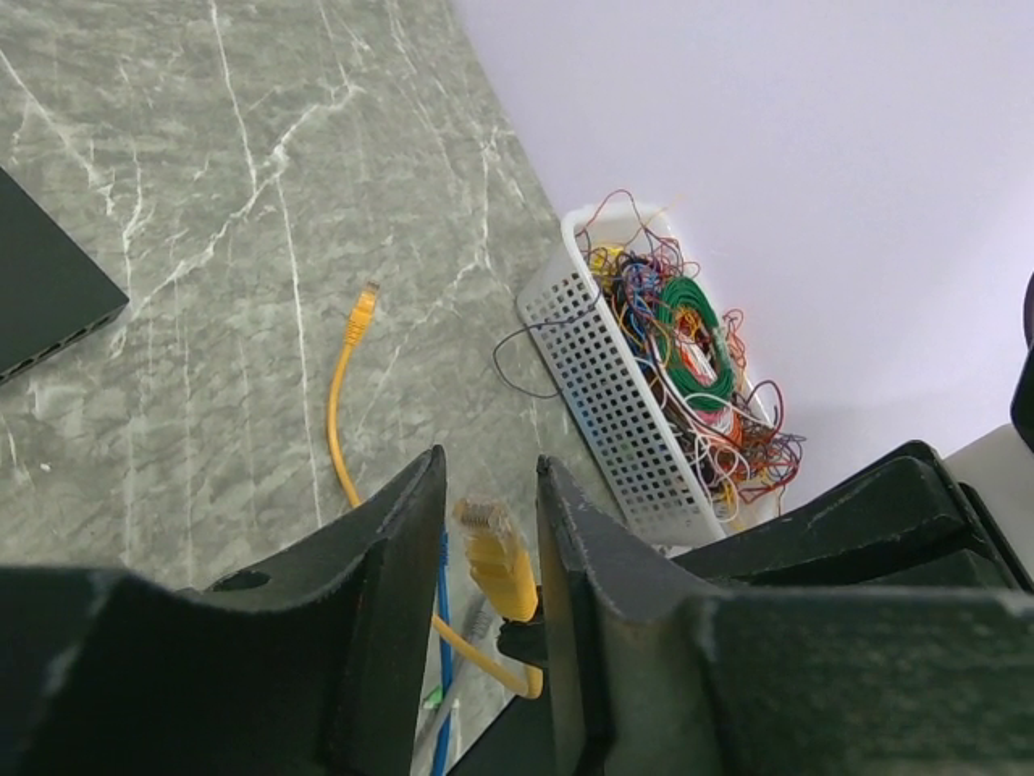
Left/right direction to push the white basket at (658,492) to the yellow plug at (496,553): left.
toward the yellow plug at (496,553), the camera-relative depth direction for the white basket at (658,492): closer
